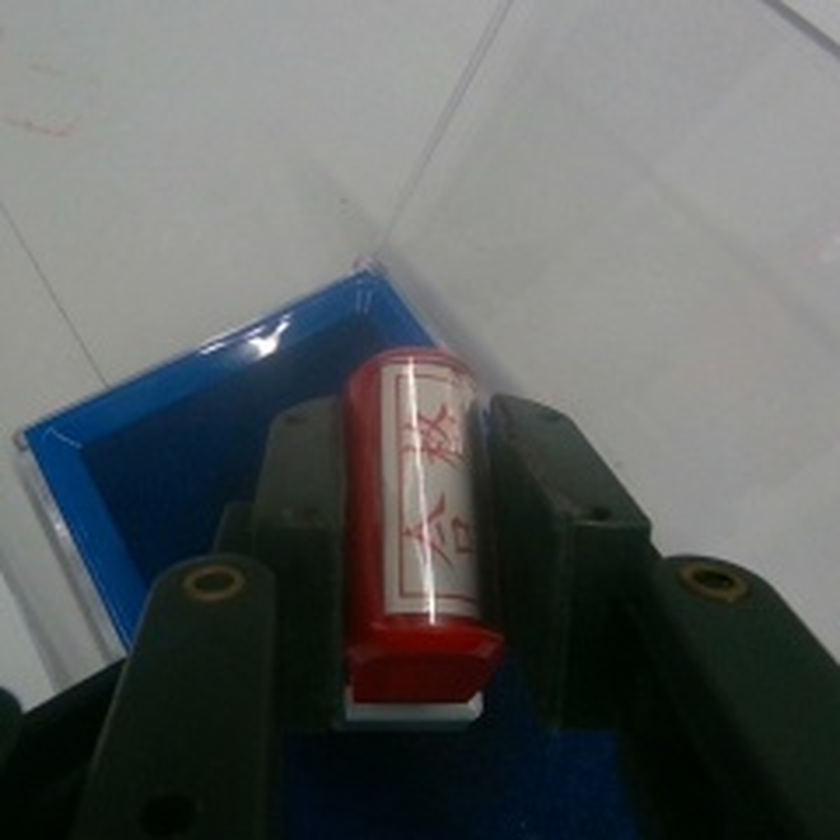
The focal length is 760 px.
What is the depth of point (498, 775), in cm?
12.5
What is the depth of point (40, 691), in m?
0.139
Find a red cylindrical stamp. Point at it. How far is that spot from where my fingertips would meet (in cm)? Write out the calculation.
Where the fingertips would meet: pixel (408, 463), depth ~ 11.2 cm
Red cylindrical stamp: pixel (425, 649), depth ~ 8.0 cm
Forward = object depth - fingertip depth = 8.0 - 11.2 = -3.2 cm
Right of the fingertips ~ -0.1 cm
Down from the fingertips ~ 1.8 cm
Straight-line distance = sqrt(forward**2 + right**2 + down**2) = sqrt((-3.2)**2 + (-0.1)**2 + 1.8**2) = 3.7 cm
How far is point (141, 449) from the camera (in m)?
0.150
